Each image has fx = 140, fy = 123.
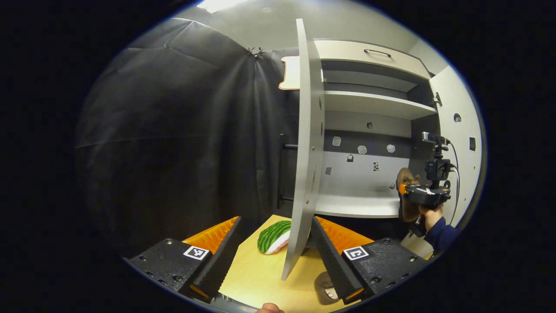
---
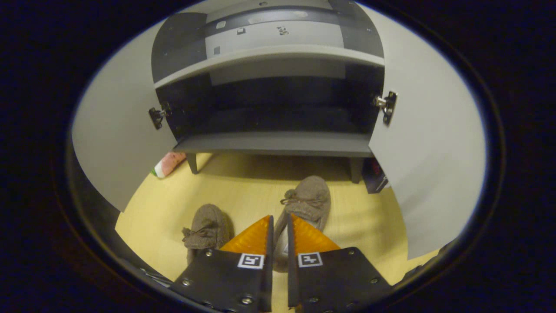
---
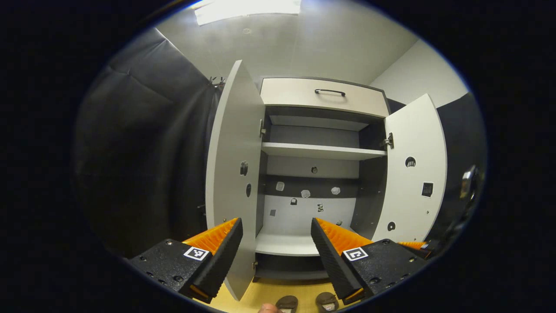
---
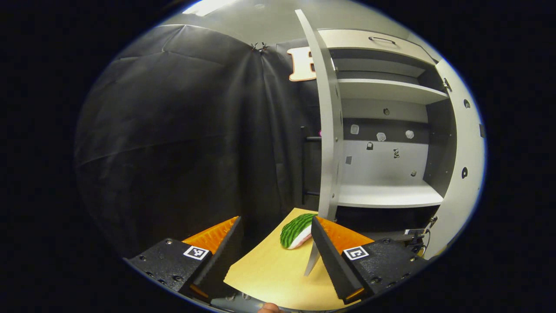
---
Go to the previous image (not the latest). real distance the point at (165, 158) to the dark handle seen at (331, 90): 73.3 cm
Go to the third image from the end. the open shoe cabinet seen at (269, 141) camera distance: 26.9 cm
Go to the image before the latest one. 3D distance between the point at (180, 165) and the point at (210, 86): 64.5 cm
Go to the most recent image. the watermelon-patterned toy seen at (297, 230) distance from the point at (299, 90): 83.2 cm
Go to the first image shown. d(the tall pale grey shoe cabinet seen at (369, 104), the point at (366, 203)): 41.9 cm
